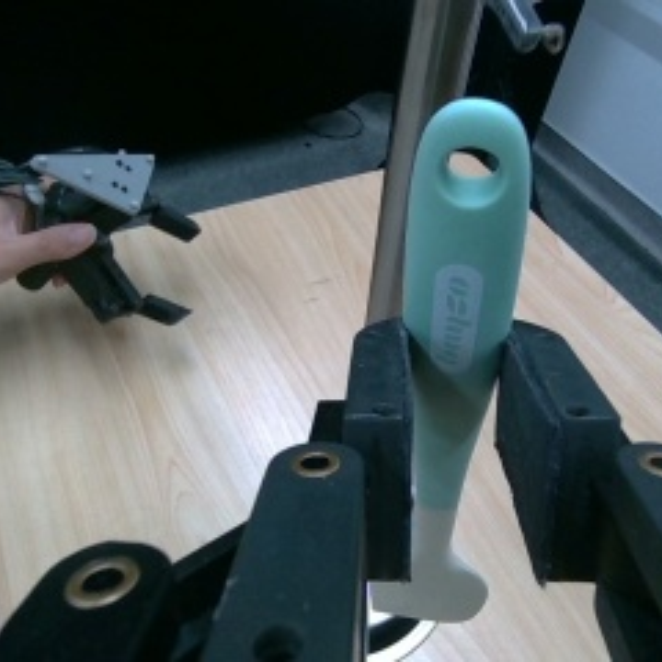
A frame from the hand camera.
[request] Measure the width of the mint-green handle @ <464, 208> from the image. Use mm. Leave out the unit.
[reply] 17
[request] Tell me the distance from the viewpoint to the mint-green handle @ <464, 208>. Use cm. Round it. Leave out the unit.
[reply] 9
